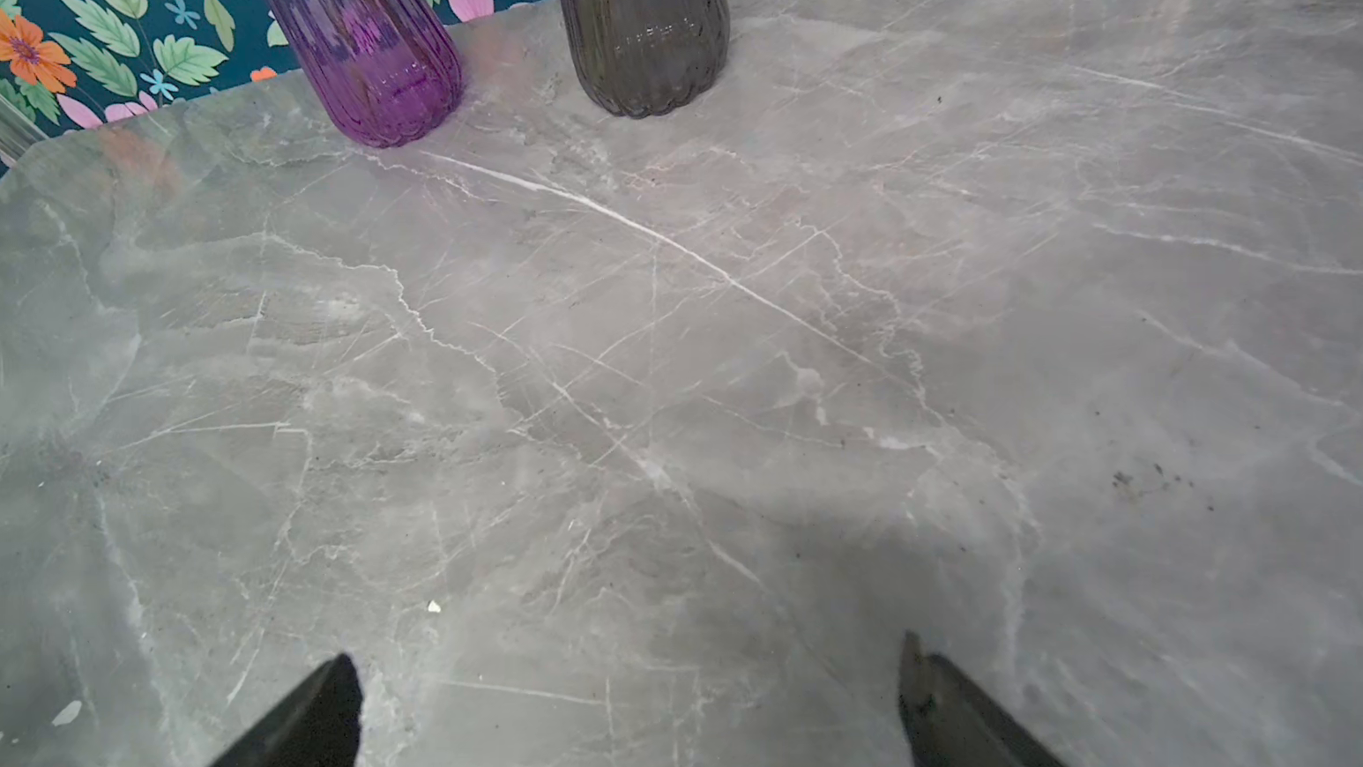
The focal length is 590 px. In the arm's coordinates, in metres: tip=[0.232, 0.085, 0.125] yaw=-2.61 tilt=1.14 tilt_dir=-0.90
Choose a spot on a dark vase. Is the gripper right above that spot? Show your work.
Dark vase: pixel (646, 18)
Going straight down, the gripper lands at: (737, 756)
Offset right in the picture ≈ -0.003 m
Offset up in the picture ≈ 0.329 m
Picture right, in the arm's axes = (cos(yaw), sin(yaw)) = (cos(-2.61), sin(-2.61)) = (-0.862, -0.507)
Picture up, in the arm's axes = (-sin(yaw), cos(yaw)) = (0.507, -0.862)
Move = offset right × picture right + offset up × picture up = -0.003 × (-0.862, -0.507) + 0.329 × (0.507, -0.862) = (0.169, -0.282) m
Goal = tip + move = (0.232, 0.085) + (0.169, -0.282) = (0.401, -0.197) m
Length of the move = √(0.169² + (-0.282)²) = 0.329 m
Lined up (within 0.02 m)? 0.329 ≥ 0.02, so no
